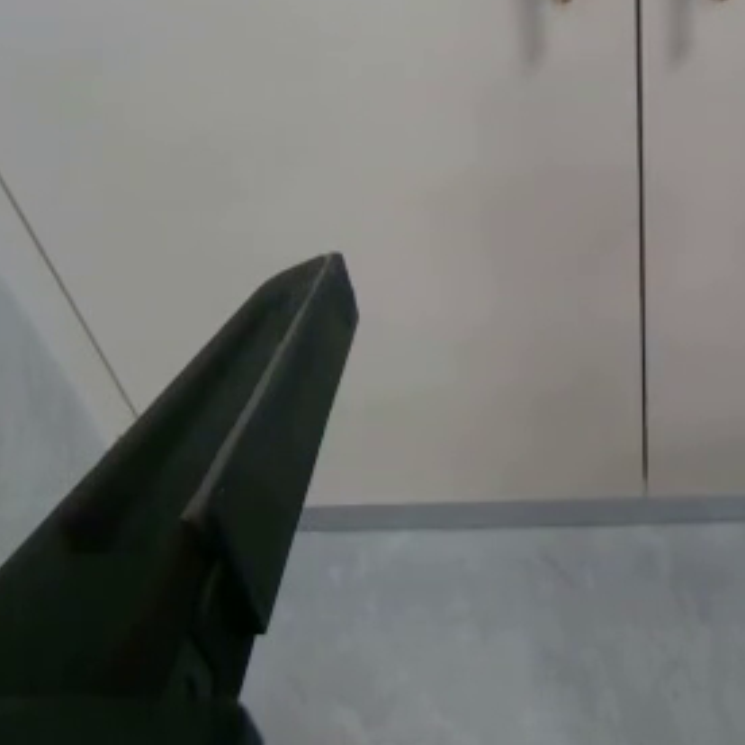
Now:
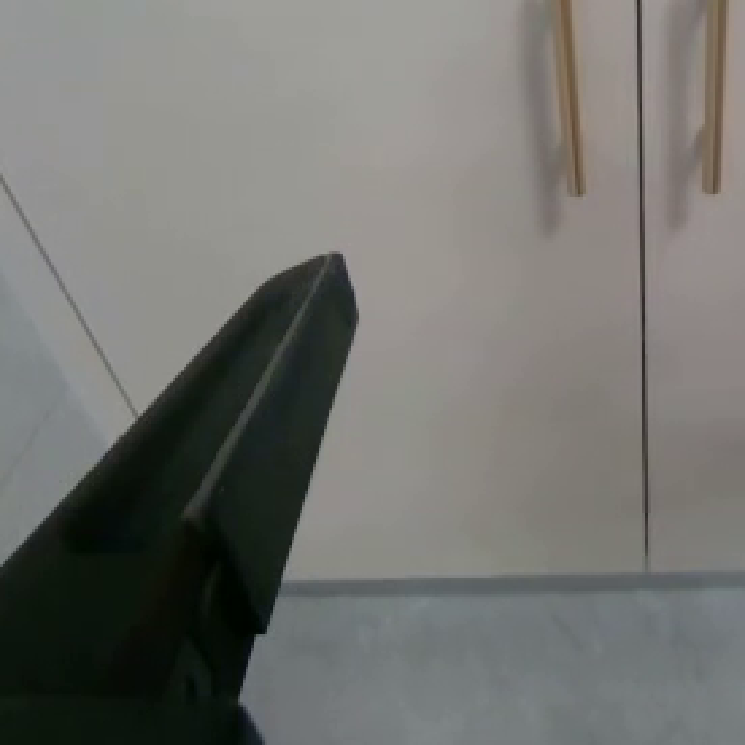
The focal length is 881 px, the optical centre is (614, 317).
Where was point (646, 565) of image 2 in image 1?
[644, 490]
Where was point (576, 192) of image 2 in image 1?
[562, 1]
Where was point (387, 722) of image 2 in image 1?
[361, 664]
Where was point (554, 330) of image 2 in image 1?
[540, 193]
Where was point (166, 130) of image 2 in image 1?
out of view
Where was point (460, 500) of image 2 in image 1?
[438, 409]
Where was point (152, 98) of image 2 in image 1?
out of view
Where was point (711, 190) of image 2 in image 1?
out of view
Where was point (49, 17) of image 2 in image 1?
out of view
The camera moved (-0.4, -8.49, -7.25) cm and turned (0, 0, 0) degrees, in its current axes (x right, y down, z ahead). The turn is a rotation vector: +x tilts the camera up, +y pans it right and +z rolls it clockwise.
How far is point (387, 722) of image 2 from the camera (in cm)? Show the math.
In image 1: (361, 664)
Lens distortion: small
Without the rotation = (361, 664) rotated by (0, 0, 0) degrees = (361, 664)
Shift in y = 664 - 722 = -58 px
Pixels from centre = 664 - 317 = 347 px
Depth = (focal length · move down - pixels from centre · move ahead) / shift = (881 · (-8.49) - 347 · (-7.25)) / (-58) = (-7479.69 - (-2515.75)) / (-58) = -4963.94 / (-58) = 85.6 cm
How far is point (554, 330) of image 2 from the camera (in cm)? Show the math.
In image 1: (540, 193)
Lens distortion: small
Without the rotation = (540, 193) rotated by (0, 0, 0) degrees = (540, 193)
Shift in y = 193 - 330 = -137 px
Pixels from centre = 193 - 317 = -124 px
Depth = (focal length · move down - pixels from centre · move ahead) / shift = (881 · (-8.49) - (-124) · (-7.25)) / (-137) = (-7479.69 - 899) / (-137) = -8378.69 / (-137) = 61.2 cm
